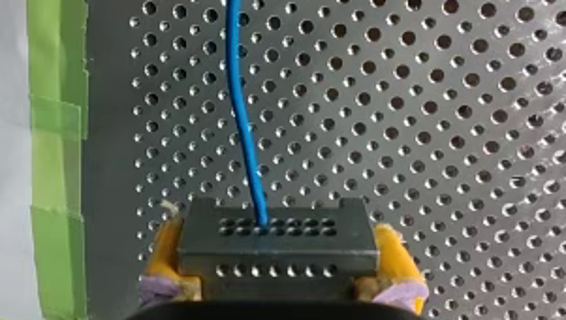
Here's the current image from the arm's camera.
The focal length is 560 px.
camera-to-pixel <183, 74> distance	15 inches.
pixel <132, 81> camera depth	15 inches.
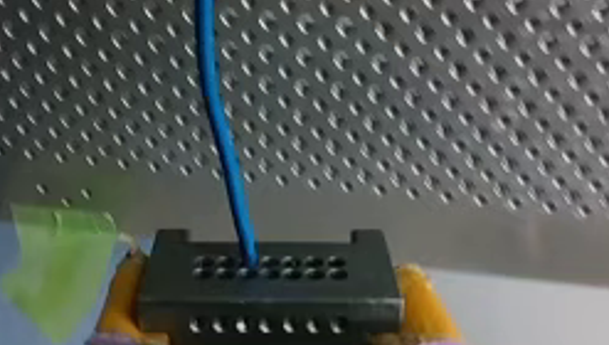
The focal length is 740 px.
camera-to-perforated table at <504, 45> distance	15 inches.
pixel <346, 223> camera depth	19 inches.
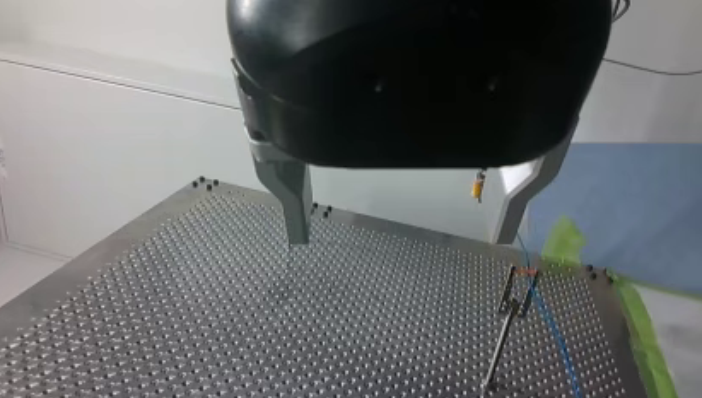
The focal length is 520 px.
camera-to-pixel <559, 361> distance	27 inches.
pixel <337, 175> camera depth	58 inches.
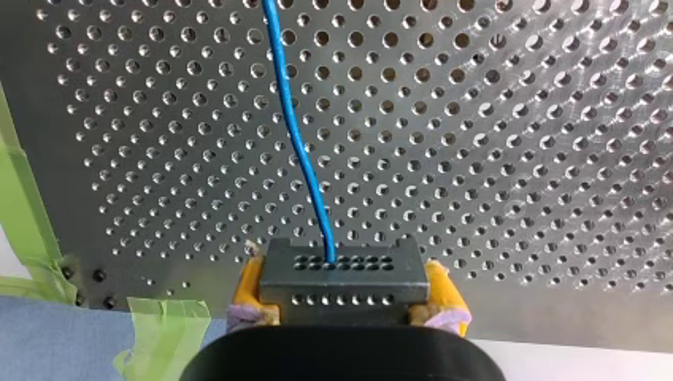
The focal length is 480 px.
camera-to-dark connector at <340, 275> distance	5 inches.
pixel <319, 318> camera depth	5 inches.
